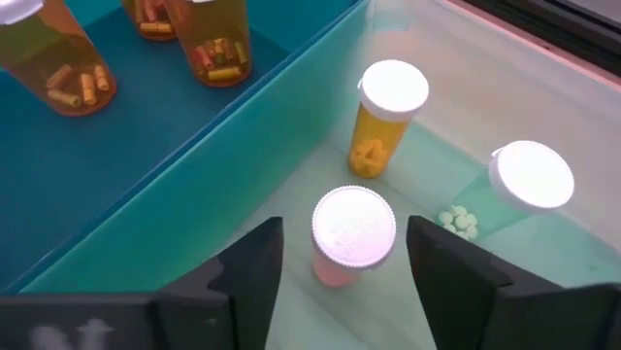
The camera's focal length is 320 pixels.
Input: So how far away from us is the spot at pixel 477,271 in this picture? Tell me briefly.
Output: Roughly 6.7 cm from the viewpoint.
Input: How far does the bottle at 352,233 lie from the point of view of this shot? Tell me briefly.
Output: 9.8 cm.
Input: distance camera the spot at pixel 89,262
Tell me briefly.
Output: Roughly 9.6 cm from the viewpoint.
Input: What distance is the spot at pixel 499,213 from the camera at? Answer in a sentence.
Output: The camera is 12.2 cm from the spot at pixel 499,213.
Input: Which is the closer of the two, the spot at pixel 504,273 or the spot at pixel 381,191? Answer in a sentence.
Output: The closer one is the spot at pixel 504,273.
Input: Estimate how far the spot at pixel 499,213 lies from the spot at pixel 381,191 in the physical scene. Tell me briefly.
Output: About 6.4 cm apart.
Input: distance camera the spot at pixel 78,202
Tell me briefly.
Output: Somewhere near 16.4 cm.
